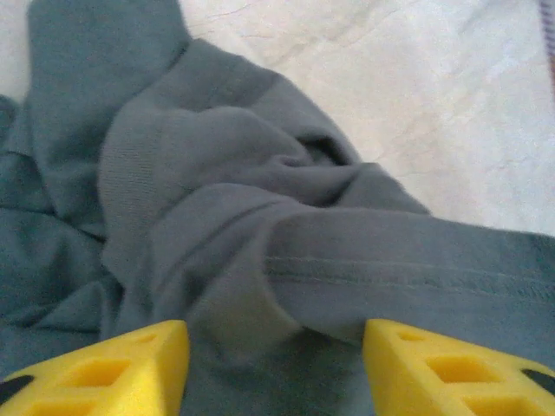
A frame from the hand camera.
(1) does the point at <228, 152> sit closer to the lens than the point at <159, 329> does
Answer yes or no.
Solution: No
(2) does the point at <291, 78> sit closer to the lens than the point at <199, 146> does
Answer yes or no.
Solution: No
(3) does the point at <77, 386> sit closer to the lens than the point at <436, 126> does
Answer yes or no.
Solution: Yes
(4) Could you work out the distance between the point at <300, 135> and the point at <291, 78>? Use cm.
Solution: 11.6 centimeters or so.
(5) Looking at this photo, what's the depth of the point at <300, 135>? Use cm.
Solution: 14.9 centimeters, roughly.
